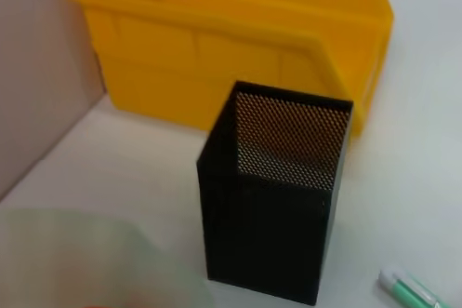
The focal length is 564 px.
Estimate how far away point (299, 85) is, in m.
0.393
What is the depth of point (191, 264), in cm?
37.8
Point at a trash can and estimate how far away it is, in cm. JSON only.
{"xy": [240, 25], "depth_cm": 36.6}
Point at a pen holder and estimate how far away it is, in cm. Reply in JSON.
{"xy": [274, 201], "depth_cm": 29.4}
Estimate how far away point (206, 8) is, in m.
0.519
